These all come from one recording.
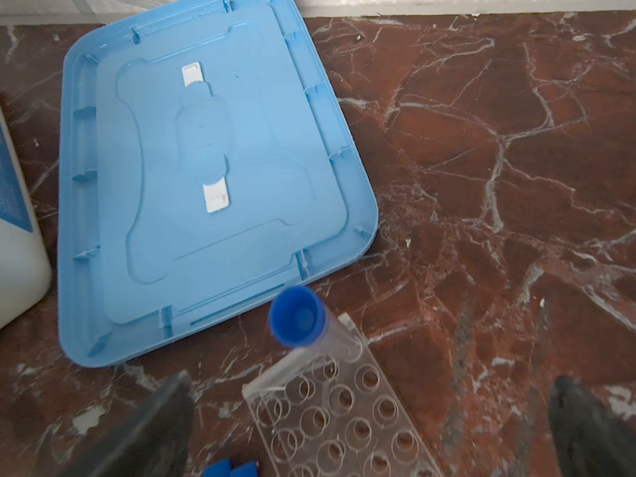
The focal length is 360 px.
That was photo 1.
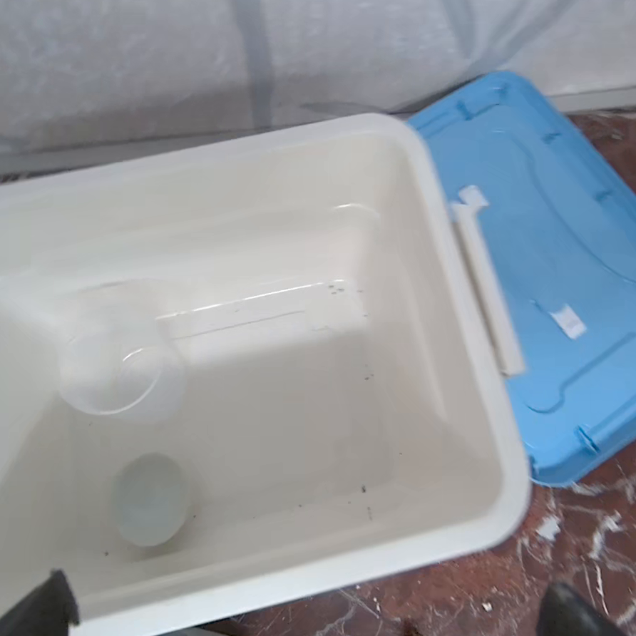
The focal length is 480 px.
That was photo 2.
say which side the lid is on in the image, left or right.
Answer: right
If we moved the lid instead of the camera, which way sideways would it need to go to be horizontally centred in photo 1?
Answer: right
